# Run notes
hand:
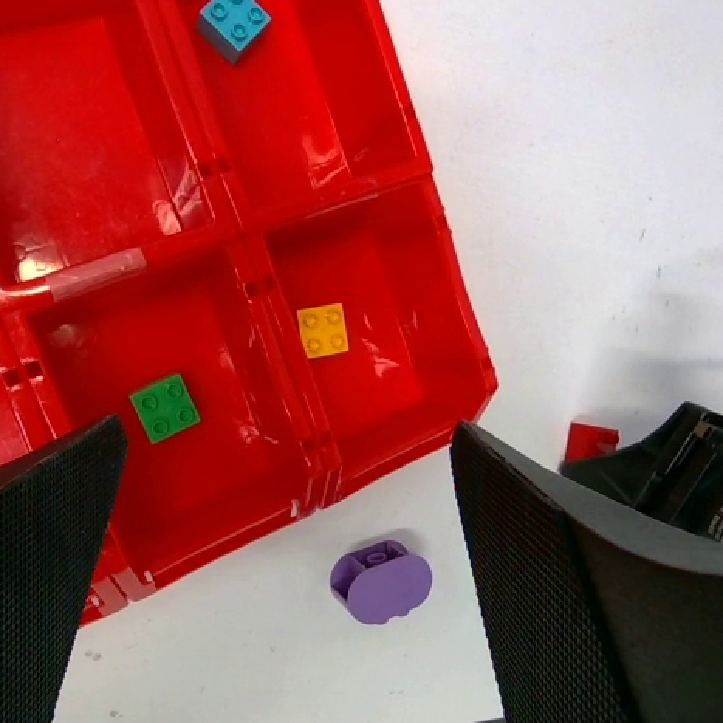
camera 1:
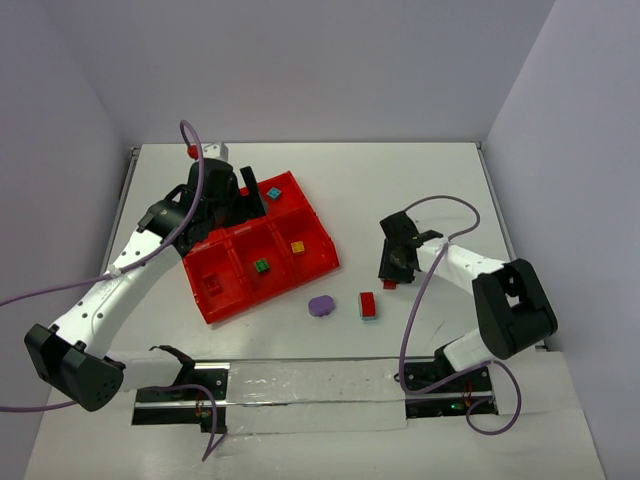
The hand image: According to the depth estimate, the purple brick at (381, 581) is 15.6 in from the camera.
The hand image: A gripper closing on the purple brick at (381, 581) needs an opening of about 2.5 in.
